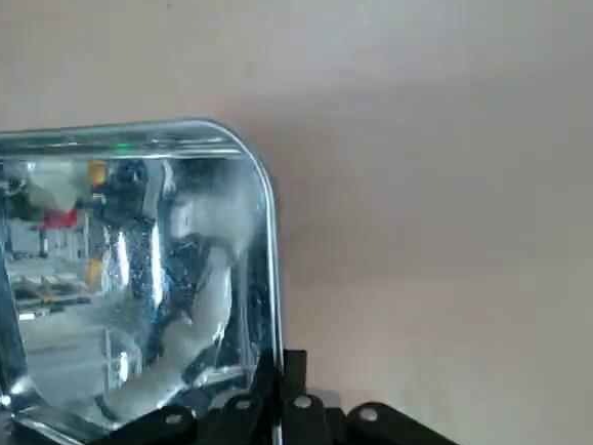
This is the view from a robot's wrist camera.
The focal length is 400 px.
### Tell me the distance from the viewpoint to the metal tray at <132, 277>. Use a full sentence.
Seen from the camera, the metal tray at <132, 277> lies at a depth of 0.18 meters.

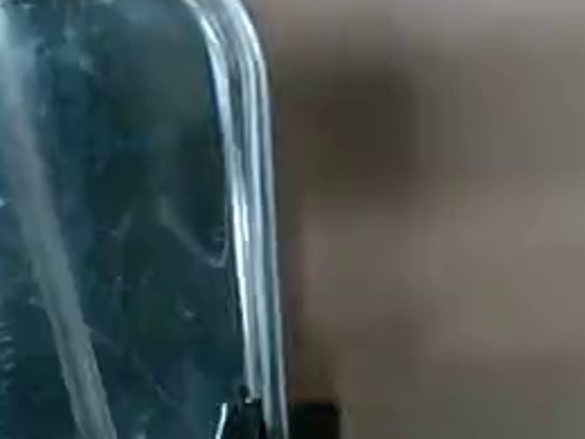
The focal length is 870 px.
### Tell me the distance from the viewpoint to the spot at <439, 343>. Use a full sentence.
Seen from the camera, the spot at <439, 343> lies at a depth of 0.15 meters.

